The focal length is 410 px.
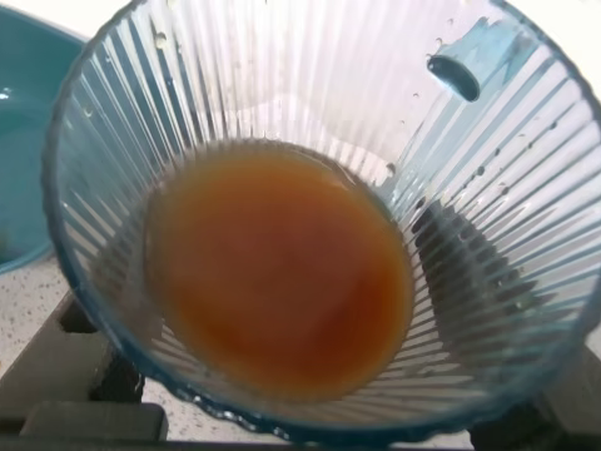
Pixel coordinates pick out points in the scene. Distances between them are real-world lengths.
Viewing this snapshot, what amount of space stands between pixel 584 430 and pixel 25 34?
42.9cm

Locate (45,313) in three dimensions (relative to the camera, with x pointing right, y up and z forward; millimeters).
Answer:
(-206, -71, 307)

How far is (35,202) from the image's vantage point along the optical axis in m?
0.335

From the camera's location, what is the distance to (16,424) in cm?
6.0

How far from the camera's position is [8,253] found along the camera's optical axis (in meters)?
0.312

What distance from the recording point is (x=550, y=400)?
0.074 m

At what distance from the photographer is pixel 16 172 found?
34.1 cm

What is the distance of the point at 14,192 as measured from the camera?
334mm

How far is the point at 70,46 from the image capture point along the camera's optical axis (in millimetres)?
325

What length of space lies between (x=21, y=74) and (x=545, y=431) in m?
0.450

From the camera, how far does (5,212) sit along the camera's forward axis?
0.325 meters

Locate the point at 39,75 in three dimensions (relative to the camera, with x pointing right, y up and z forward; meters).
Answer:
(-0.243, 0.140, 0.354)

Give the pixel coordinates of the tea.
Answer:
(281, 271)
